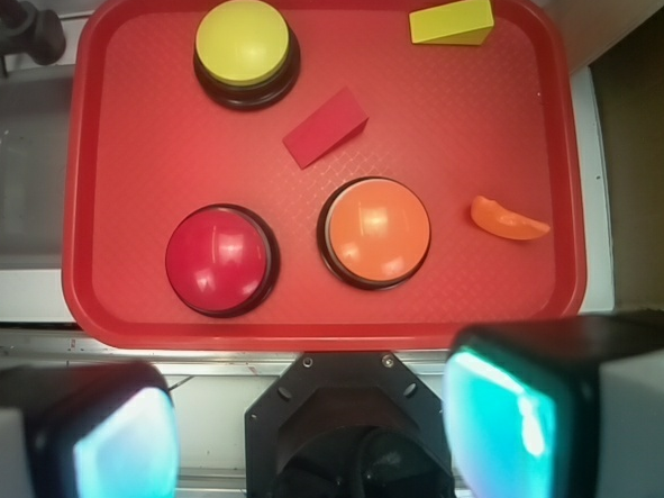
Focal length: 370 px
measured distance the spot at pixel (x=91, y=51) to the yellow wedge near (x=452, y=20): 30.5cm
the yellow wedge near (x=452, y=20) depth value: 30.1cm
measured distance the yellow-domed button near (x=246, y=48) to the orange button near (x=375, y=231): 16.8cm
